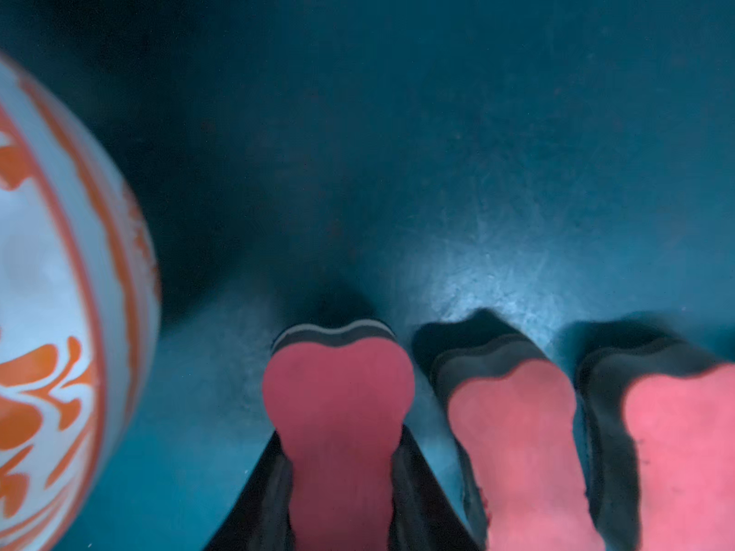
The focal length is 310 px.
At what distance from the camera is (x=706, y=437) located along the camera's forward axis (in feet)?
0.297

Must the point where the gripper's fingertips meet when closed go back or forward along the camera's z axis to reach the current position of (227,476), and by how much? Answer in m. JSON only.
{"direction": "forward", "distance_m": 0.023}

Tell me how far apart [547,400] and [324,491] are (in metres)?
0.061

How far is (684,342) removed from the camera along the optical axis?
0.324ft

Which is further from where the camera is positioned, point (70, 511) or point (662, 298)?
point (662, 298)

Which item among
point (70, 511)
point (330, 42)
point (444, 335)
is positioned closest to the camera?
point (70, 511)

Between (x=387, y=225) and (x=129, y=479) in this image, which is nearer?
(x=387, y=225)

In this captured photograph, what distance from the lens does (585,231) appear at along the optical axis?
0.323 feet

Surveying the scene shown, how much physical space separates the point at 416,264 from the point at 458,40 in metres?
0.060

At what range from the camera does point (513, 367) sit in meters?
0.088

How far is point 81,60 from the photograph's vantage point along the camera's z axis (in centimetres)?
8.4

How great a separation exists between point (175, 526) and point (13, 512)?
8.1 centimetres

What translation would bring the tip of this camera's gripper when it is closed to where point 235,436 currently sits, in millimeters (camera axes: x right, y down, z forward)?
(-43, 9, 19)

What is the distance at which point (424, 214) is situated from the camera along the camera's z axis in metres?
0.097

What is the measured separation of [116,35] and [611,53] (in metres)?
0.140

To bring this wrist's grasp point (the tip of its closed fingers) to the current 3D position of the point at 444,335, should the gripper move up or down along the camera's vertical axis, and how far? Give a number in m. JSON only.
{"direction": "up", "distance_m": 0.029}

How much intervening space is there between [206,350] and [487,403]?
9.2 cm

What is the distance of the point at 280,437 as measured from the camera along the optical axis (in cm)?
6.8

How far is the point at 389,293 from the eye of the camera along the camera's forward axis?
0.103 metres

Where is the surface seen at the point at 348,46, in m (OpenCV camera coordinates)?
(-0.006, -0.061, 0.086)

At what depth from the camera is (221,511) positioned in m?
0.123

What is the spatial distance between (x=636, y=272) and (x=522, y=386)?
2.06 inches

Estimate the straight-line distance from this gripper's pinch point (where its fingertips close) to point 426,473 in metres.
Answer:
0.037

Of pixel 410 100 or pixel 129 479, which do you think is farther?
pixel 129 479

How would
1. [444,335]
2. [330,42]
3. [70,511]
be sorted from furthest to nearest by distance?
[444,335], [330,42], [70,511]

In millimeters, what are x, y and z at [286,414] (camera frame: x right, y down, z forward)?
(-18, 29, 68)

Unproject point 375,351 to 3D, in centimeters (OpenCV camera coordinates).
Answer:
(0.2, 1.6, 7.1)
